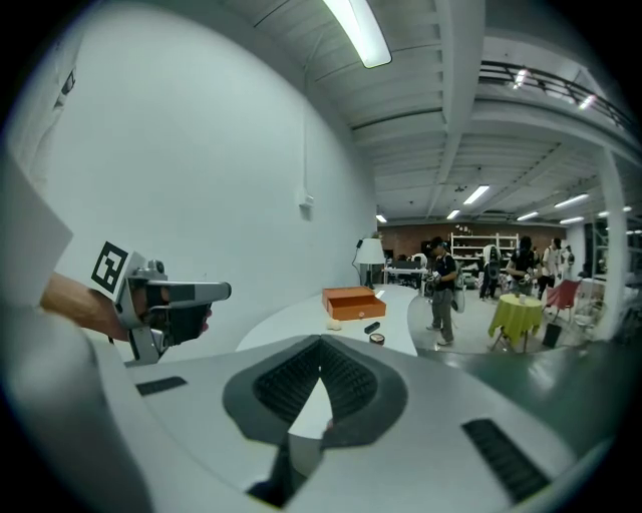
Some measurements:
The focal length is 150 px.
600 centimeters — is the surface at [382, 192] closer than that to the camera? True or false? True.
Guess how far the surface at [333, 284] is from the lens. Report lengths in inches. 45.9 inches.
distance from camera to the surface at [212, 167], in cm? 40.7 centimeters.
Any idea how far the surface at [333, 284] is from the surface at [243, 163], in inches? 37.9 inches.
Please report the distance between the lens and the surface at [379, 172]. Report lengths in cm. 265.7 centimeters.
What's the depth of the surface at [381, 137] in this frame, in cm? 145.1 centimeters.
